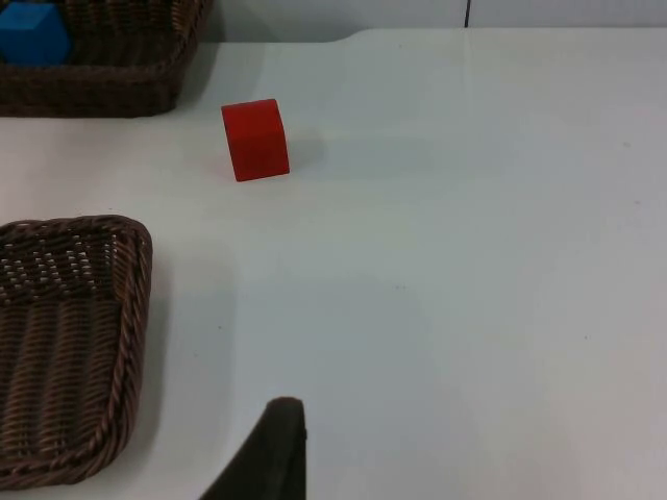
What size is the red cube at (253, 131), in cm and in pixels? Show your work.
True size ≈ 6.5 cm
Opposite edges: (248, 102), (263, 177)
Size in the image = √((263 − 248)² + (177 − 102)²) = 76 px
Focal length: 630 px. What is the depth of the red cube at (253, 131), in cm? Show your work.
Distance from the camera = focal length × true size / size in the image = 630 × 6.5 / 76 = 53.9 cm
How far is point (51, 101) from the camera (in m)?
0.614
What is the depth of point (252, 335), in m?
0.460
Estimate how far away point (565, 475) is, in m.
0.384
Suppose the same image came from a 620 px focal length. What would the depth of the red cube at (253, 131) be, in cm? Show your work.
Distance from the camera = focal length × true size / size in the image = 620 × 6.5 / 76 = 53.0 cm
